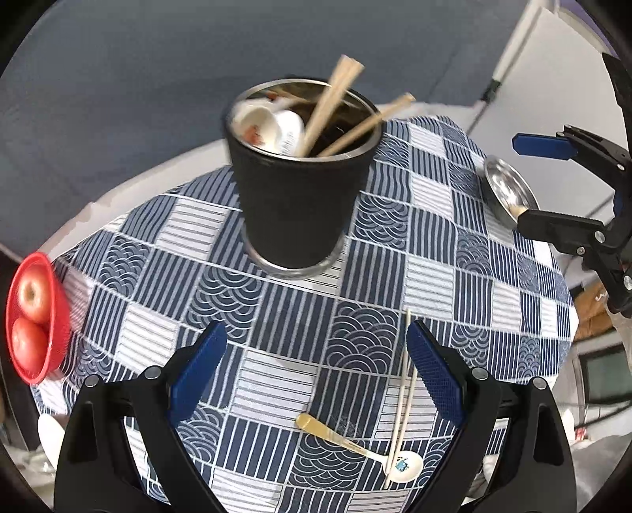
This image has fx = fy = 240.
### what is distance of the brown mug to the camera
Brown mug not visible

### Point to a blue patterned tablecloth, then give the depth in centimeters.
(277,315), 23.6 centimetres

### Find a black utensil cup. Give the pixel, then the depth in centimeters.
(296,189), 13.1 centimetres

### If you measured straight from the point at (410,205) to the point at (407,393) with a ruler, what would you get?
About 23.7 centimetres

